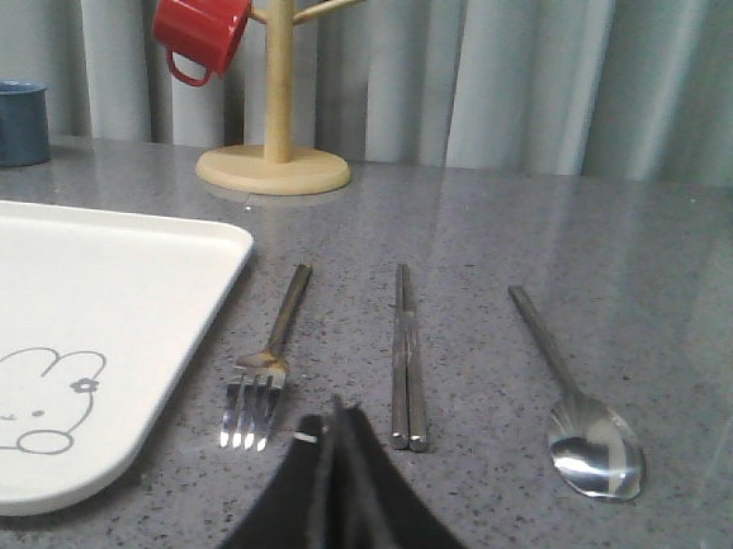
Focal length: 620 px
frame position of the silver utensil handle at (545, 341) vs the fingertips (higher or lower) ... Higher.
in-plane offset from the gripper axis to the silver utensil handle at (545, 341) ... 4.4 in right / 2.8 in down.
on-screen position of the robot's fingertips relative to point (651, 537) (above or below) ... Above.
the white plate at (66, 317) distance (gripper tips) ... 10.0 in.
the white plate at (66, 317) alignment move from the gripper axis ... 5.5 in left / 2.3 in down.
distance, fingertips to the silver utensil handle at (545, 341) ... 9.6 in.
